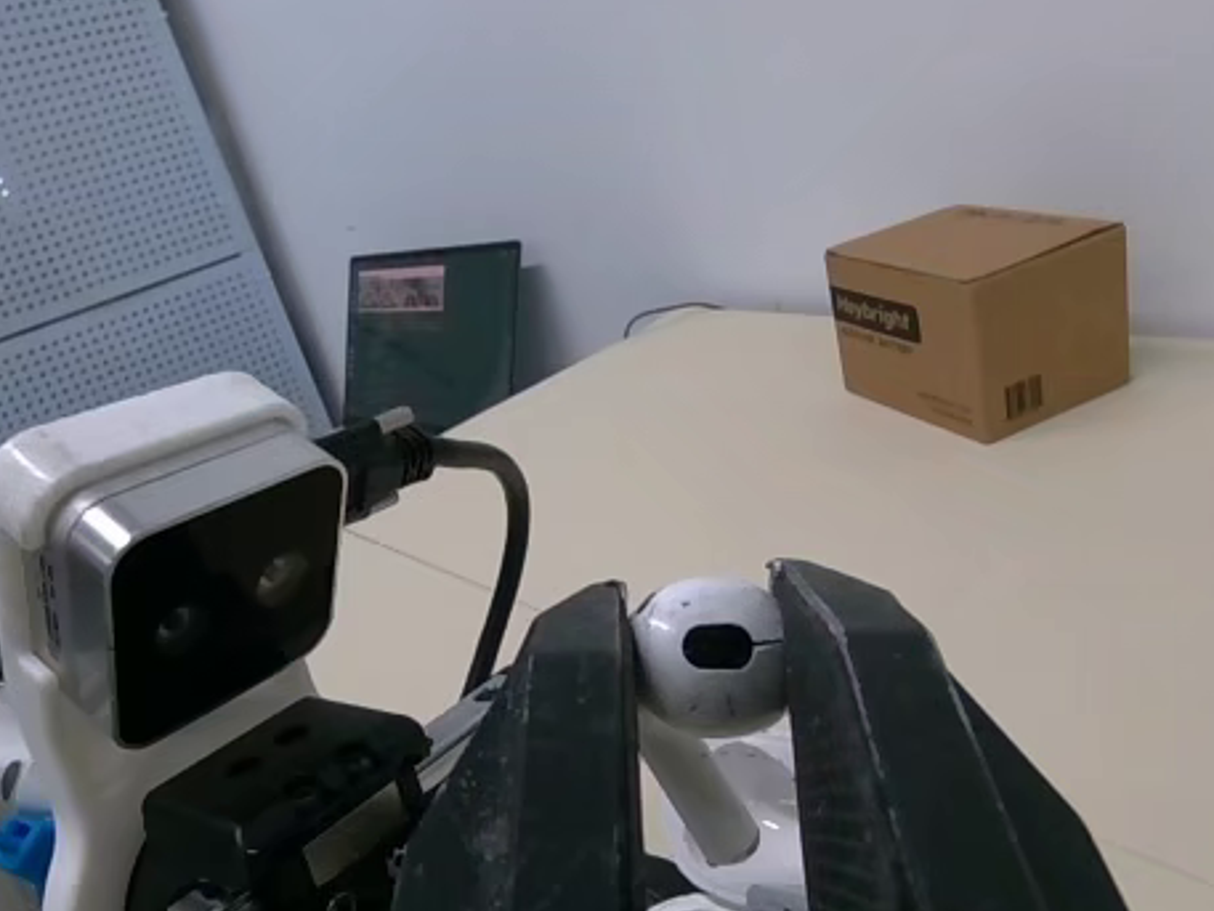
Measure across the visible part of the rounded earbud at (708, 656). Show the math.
Actual size ≈ 1.5 cm
Edges: (706, 579), (711, 736)
Apparent size = √((711 - 706)² + (736 - 579)²) = 157 px
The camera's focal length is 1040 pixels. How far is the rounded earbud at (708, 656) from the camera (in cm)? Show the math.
Depth = focal length · actual size / apparent size = 1040 · 1.5 / 157 = 9.9 cm
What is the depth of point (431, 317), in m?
1.12
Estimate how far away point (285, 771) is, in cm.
16.0
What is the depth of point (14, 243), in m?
1.16
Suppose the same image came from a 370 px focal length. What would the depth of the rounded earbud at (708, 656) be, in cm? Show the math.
Depth = focal length · actual size / apparent size = 370 · 1.5 / 157 = 3.5 cm
